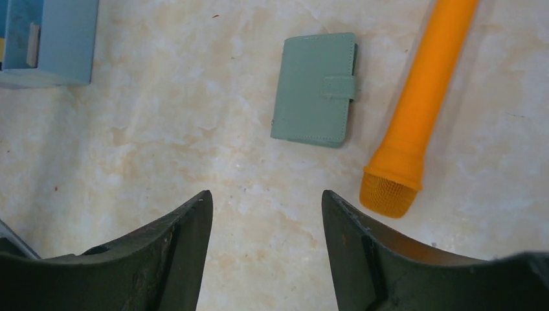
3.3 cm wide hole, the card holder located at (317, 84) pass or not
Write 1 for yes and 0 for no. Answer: 0
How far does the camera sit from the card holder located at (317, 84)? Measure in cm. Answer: 27.4
